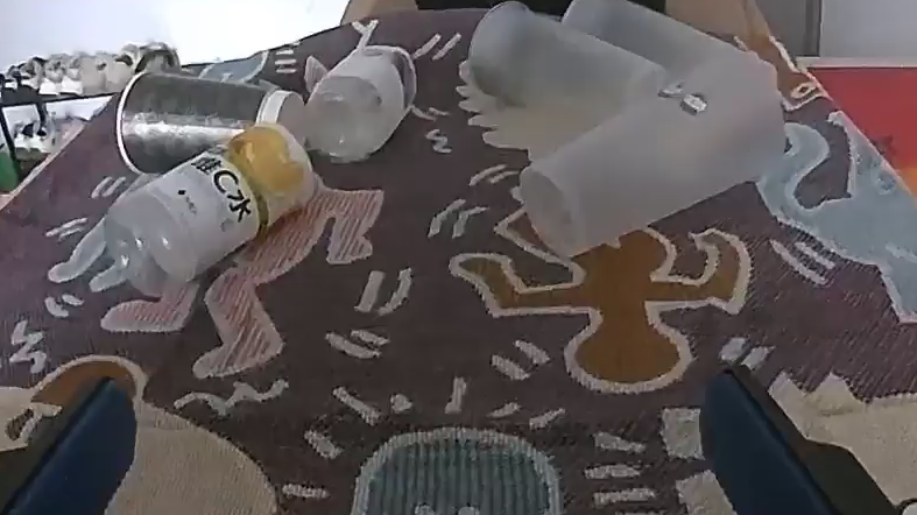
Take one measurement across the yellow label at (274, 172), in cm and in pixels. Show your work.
Physical size ≈ 5.9 cm
Opposite edges: (250, 127), (294, 208)
Size in pixels = √((294 − 250)² + (208 − 127)²) = 92 px
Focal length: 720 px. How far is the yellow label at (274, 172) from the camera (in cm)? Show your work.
Depth = focal length × physical size / size in pixels = 720 × 5.9 / 92 = 46.2 cm
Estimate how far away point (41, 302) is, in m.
0.413
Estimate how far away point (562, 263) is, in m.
0.390
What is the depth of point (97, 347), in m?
0.366
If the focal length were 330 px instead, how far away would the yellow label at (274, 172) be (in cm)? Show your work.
Depth = focal length × physical size / size in pixels = 330 × 5.9 / 92 = 21.2 cm
